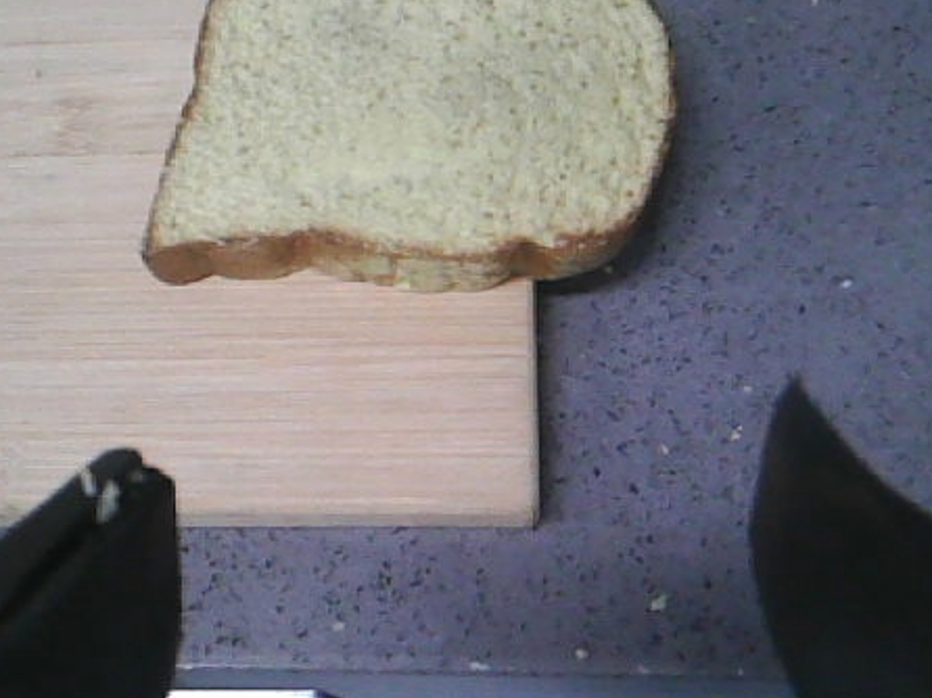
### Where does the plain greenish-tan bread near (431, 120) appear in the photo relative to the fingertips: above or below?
above

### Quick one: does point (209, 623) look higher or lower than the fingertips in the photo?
lower

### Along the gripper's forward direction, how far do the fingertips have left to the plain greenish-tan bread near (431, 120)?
approximately 18.4 centimetres

